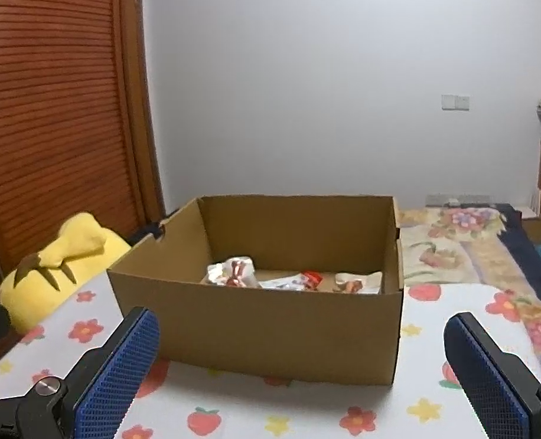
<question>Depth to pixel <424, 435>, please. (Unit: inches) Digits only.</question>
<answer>10.3</answer>
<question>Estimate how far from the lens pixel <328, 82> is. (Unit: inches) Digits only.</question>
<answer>77.9</answer>
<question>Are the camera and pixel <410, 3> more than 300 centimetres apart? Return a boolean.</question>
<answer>False</answer>
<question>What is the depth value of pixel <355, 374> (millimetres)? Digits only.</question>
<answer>329</answer>
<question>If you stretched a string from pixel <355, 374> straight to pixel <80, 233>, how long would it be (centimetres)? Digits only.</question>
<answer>73.3</answer>
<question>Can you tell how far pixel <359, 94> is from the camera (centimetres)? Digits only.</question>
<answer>195.6</answer>
